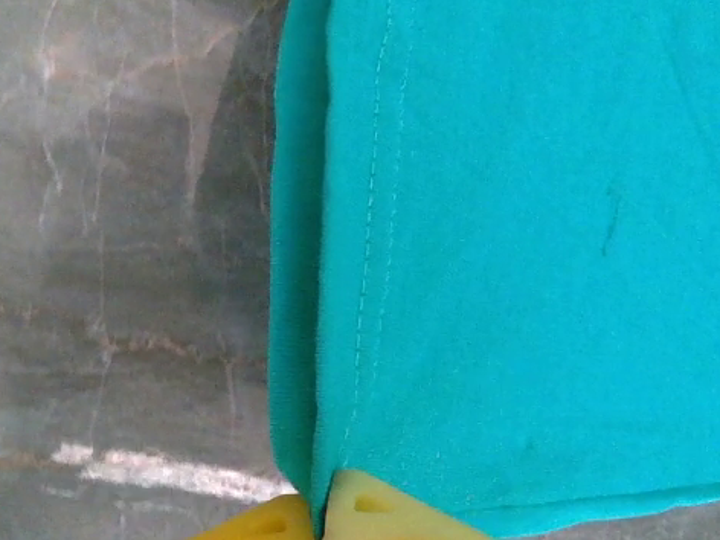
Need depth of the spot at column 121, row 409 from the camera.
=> 5.1 in.
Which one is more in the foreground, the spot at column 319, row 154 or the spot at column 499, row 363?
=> The spot at column 319, row 154.
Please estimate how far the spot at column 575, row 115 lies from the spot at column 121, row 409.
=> 5.2 in.
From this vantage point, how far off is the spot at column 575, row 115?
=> 6.2 in.
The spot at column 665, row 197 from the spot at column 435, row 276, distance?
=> 2.9 in.
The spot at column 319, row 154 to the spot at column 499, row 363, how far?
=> 2.9 in.
